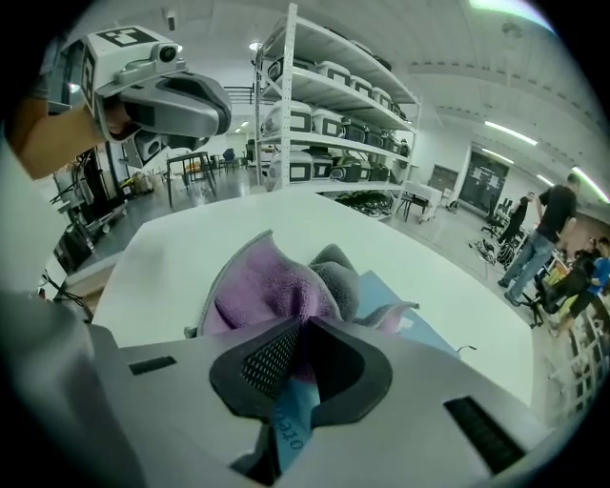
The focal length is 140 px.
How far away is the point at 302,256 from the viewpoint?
0.731 feet

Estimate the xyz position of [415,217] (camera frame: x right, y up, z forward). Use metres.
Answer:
(2.239, 0.582, 2.527)

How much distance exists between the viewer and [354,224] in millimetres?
313

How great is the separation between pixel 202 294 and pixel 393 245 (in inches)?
12.74

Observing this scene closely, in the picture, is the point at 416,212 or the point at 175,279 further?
the point at 416,212

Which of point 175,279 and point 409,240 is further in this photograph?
point 409,240

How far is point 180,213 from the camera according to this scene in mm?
363

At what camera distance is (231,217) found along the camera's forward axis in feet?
1.092

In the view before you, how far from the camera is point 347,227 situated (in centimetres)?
30.2

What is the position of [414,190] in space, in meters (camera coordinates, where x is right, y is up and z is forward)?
(1.971, 1.024, 2.176)

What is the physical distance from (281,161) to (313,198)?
57.0 centimetres

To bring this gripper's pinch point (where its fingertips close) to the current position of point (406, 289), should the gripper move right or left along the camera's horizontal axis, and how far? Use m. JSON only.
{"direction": "right", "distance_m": 0.145}

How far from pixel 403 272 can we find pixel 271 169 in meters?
1.161

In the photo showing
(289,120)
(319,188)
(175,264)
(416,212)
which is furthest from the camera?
(416,212)

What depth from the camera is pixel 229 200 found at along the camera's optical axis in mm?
441

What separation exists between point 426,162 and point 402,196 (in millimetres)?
3542

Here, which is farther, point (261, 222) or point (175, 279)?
point (261, 222)

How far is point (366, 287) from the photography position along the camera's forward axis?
163 mm

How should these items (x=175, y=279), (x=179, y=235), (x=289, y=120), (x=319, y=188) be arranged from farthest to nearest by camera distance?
(x=319, y=188) → (x=289, y=120) → (x=179, y=235) → (x=175, y=279)

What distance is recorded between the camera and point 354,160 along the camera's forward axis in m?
1.295

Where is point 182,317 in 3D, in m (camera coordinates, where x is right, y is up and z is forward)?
(-0.146, -0.085, 0.127)

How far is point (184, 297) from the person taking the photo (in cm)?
14.9

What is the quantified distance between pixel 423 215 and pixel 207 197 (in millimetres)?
3772

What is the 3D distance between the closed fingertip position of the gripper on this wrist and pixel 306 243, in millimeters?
156

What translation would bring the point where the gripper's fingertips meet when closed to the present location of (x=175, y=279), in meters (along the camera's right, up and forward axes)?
(-0.189, 0.002, 0.063)
